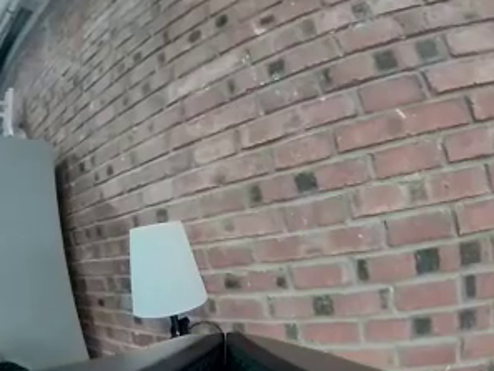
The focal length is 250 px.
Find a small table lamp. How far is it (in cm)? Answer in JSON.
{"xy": [167, 280], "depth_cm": 45.5}
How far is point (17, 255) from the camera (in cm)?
63.8
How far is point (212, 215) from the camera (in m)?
0.55
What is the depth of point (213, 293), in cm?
56.4
